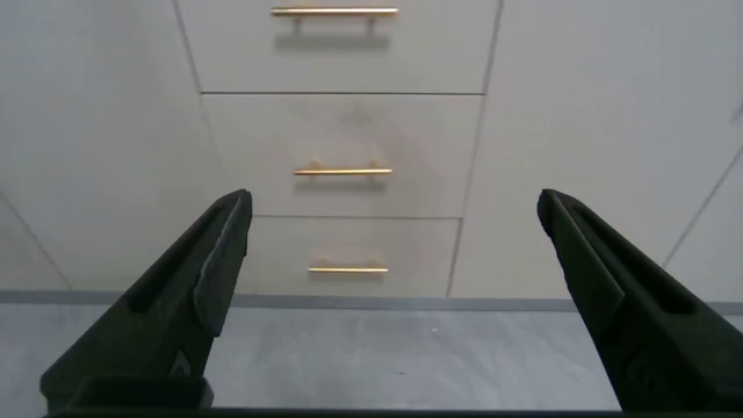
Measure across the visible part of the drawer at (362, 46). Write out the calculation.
Real span ≈ 37.1 cm
Opposite edges: (190, 46), (489, 46)
Span in pixels = 489 - 190 = 299 px
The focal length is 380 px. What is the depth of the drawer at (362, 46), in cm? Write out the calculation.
Depth = focal length · real span / span in pixels = 380 · 37.1 / 299 = 47.2 cm
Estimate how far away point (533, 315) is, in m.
0.830
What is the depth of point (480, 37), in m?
0.455
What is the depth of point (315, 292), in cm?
75.0
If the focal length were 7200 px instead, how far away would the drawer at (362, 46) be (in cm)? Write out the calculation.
Depth = focal length · real span / span in pixels = 7200 · 37.1 / 299 = 893.4 cm
